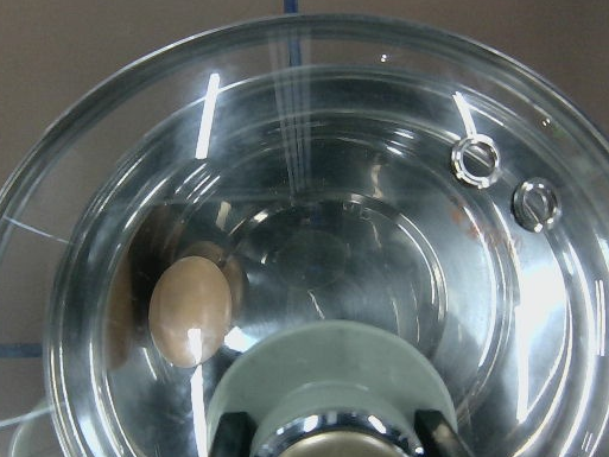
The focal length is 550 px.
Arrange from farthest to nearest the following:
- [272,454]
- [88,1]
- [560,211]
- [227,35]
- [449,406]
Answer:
[88,1] → [560,211] → [227,35] → [449,406] → [272,454]

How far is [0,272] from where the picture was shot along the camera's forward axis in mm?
190

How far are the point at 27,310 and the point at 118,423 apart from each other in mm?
68

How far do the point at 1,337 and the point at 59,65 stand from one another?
0.197 metres

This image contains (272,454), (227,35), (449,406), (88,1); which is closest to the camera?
(272,454)

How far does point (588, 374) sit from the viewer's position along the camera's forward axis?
233 mm

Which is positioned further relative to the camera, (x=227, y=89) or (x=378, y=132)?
(x=378, y=132)

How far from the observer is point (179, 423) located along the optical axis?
10.43 inches

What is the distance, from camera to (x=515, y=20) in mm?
333

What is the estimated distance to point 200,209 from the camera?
0.844ft

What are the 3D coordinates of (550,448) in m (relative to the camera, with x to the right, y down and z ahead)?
(0.108, 0.096, 0.242)

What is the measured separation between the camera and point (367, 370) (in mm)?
168

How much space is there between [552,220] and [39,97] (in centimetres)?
29.2

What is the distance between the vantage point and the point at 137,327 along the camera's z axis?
0.836ft

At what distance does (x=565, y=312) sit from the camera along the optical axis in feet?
0.785

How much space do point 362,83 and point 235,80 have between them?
0.049 meters

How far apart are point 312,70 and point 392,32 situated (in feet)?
0.105

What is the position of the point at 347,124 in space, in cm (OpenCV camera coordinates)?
(1.8, -4.4, 23.3)

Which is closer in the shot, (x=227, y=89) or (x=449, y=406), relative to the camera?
(x=449, y=406)

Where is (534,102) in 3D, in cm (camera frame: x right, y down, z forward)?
(8.3, -4.5, 20.2)

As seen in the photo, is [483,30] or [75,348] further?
[483,30]

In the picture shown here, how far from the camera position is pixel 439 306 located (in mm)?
281

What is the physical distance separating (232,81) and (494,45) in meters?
0.196
